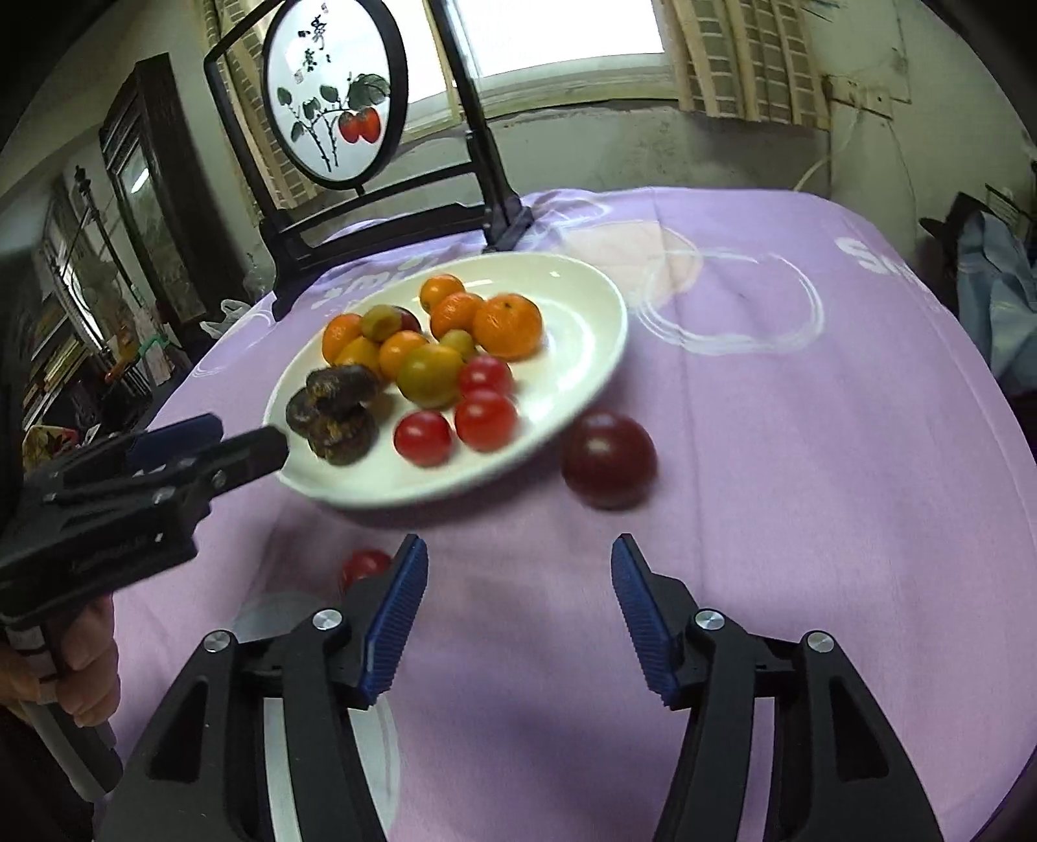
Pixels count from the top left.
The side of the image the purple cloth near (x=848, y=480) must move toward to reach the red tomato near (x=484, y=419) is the left.
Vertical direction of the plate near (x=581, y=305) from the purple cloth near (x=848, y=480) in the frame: up
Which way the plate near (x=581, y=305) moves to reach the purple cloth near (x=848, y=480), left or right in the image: right.
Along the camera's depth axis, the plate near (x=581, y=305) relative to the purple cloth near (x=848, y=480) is farther.
